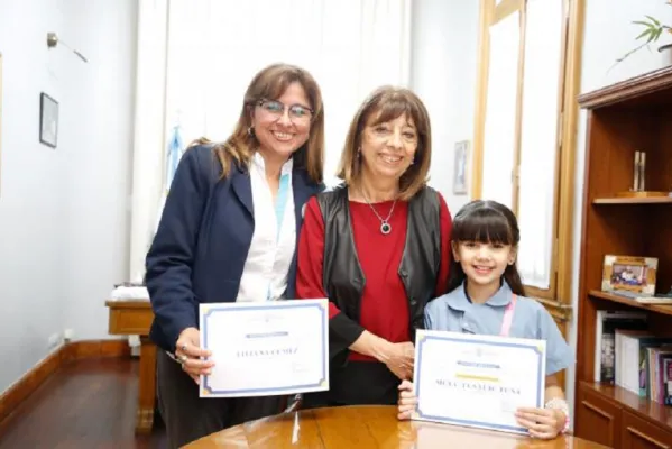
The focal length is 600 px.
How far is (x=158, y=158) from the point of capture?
5.11 m

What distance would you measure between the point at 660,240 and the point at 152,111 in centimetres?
405

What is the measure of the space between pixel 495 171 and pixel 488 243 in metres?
2.83

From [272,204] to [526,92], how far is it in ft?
8.73

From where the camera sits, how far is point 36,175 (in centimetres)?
405

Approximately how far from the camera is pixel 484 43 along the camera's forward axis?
4476mm

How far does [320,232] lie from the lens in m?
1.54

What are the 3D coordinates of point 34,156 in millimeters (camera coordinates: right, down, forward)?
(-2014, -453, 3996)

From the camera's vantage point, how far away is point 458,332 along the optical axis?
1390mm

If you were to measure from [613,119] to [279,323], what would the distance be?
1753 mm

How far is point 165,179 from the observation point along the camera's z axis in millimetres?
5056

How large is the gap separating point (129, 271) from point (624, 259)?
4.05 meters

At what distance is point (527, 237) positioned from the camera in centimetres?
370

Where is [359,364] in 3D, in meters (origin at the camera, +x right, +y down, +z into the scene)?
(0.06, 0.36, 1.53)

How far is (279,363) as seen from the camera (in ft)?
4.47

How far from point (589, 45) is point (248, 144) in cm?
224

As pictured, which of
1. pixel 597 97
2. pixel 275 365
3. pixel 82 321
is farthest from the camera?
pixel 82 321

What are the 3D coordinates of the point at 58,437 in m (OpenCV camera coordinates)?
(-1.49, 1.15, 3.23)

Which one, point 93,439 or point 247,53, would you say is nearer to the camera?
point 93,439

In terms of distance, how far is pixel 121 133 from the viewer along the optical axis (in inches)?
204

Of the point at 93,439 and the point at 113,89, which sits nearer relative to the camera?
the point at 93,439

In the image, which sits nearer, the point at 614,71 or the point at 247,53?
the point at 614,71

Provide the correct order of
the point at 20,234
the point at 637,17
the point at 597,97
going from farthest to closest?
the point at 20,234
the point at 637,17
the point at 597,97
